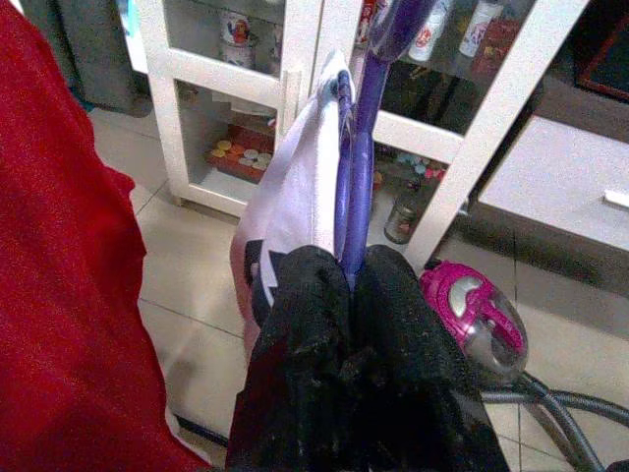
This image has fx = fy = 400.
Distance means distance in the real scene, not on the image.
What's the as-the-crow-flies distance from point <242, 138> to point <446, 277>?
Just about 60.7 cm.
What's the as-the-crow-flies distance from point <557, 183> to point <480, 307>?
Just about 27.4 cm.
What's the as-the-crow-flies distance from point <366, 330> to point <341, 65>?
Just about 12.3 cm.
